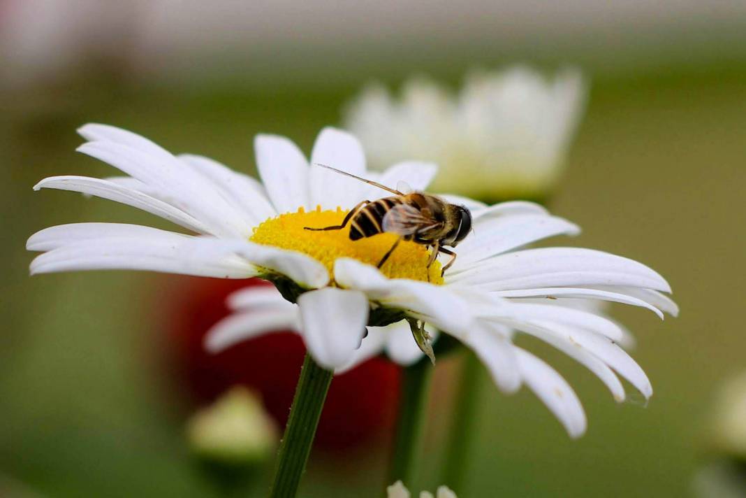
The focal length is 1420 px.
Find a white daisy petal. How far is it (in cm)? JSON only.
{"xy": [147, 256], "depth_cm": 12.0}
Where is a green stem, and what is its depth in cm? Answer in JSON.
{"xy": [410, 422], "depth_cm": 16.2}
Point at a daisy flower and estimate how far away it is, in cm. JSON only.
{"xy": [349, 268], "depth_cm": 12.1}
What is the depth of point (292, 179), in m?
0.160
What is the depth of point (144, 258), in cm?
12.0
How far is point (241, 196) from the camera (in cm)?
15.0
